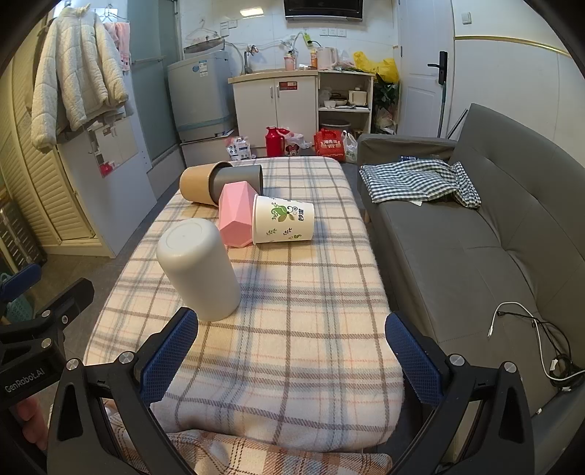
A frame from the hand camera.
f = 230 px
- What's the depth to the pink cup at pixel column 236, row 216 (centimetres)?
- That's 29.8 cm.
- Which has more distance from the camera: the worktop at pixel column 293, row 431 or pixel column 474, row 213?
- I think pixel column 474, row 213.
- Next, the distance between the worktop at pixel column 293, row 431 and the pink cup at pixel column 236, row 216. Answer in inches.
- Best guess: 10.3 in.
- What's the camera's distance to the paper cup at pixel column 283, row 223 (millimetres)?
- The camera is 292 mm from the paper cup at pixel column 283, row 223.
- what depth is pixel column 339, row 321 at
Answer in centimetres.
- Maybe 23.2 cm.
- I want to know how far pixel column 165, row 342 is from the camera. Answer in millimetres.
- Its depth is about 76 mm.
